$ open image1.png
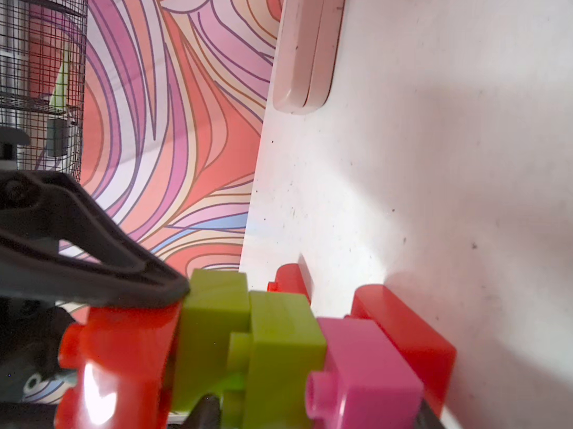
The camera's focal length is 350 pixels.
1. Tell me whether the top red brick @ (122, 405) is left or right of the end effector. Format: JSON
{"value": "left"}
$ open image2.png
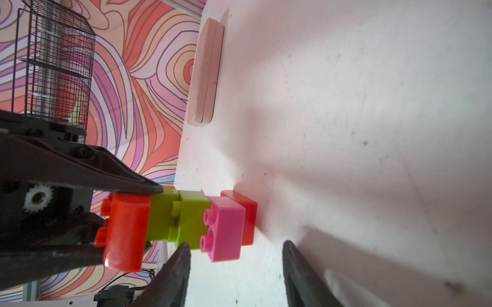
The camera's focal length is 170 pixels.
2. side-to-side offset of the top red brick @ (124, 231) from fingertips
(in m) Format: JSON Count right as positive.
{"right_m": -0.063}
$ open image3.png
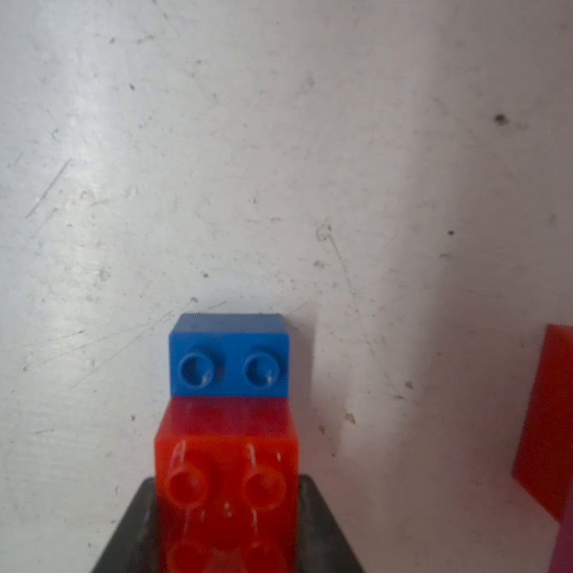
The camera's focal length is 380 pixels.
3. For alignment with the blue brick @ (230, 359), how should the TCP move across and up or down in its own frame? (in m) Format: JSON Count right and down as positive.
{"right_m": -0.001, "down_m": -0.026}
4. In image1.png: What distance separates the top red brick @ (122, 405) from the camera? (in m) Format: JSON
{"value_m": 0.075}
